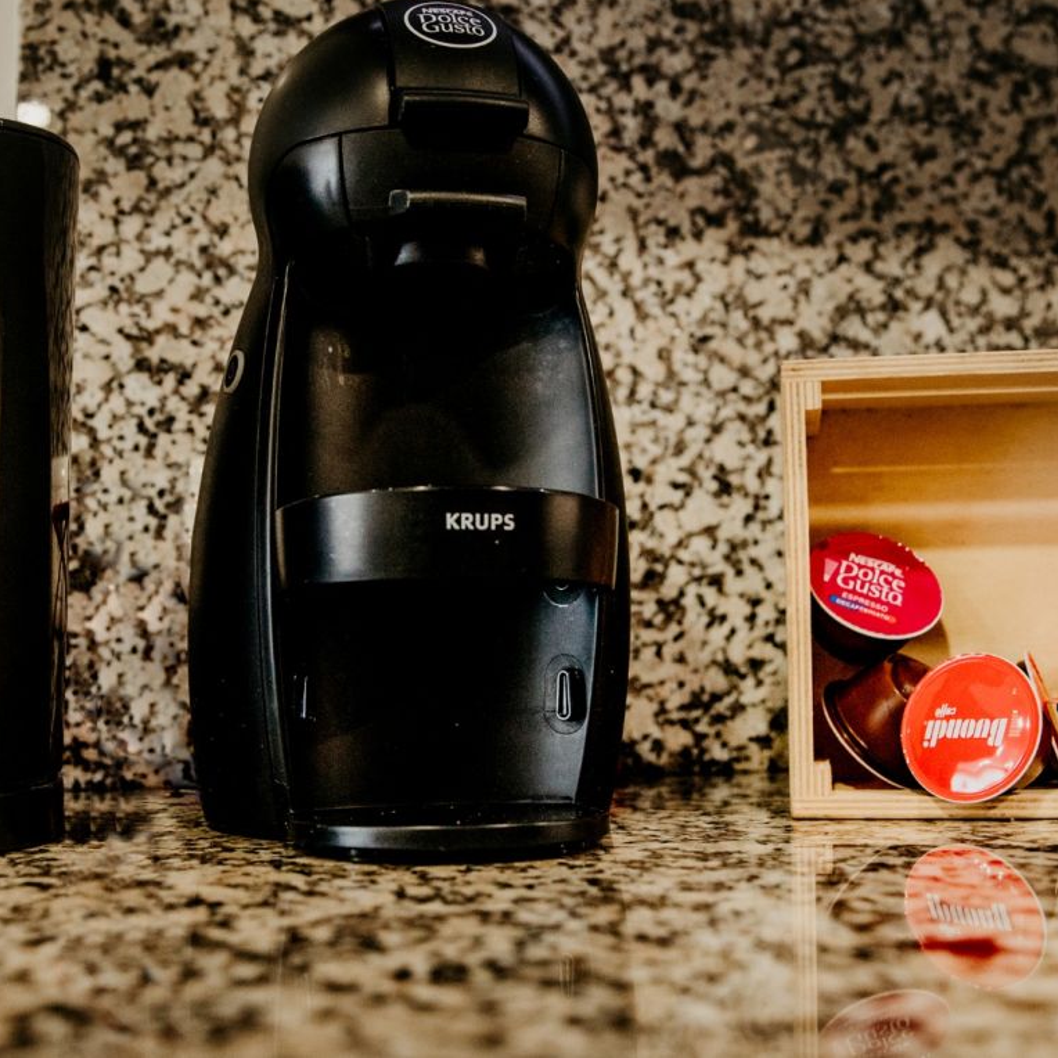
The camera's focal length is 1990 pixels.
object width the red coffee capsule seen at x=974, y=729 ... 2.0 inches
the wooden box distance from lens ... 29.5 inches
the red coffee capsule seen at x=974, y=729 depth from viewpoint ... 26.7 inches
